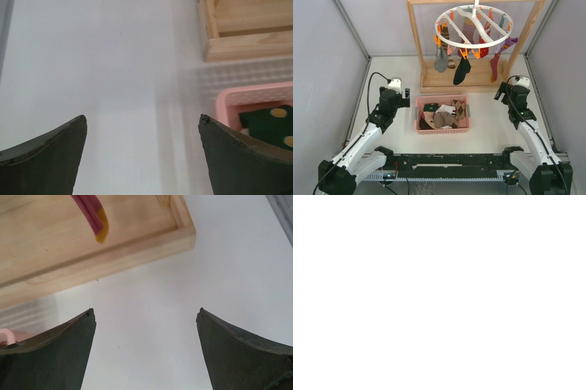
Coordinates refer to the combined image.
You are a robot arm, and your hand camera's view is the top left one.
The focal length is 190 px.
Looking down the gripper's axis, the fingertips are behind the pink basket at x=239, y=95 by 70mm.
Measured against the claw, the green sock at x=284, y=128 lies right.
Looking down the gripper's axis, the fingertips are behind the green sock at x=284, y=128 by 35mm.
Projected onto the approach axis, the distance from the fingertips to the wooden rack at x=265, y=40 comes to 149mm.
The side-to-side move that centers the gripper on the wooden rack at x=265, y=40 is 173mm to the right.
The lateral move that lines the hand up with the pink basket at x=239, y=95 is 120mm to the right.
